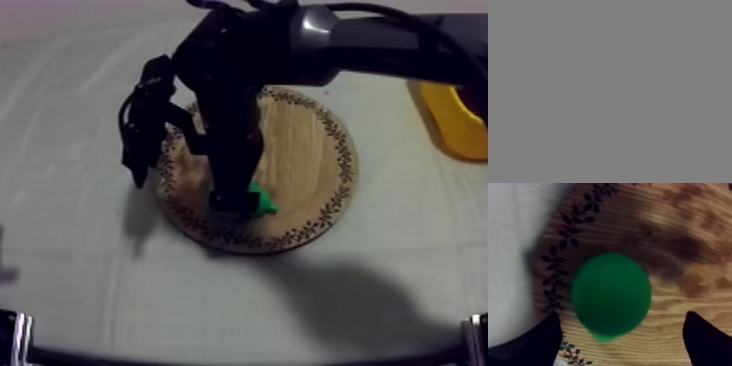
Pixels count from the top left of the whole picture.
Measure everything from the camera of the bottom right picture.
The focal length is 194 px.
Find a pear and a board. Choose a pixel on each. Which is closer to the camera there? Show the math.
Pear: at (611, 294), depth ≈ 12.9 cm
Board: at (706, 248), depth ≈ 18.1 cm
Comparison: 12.9 < 18.1
Closer: pear
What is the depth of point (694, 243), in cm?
17.7
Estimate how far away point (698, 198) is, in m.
0.158
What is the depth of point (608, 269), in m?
0.130
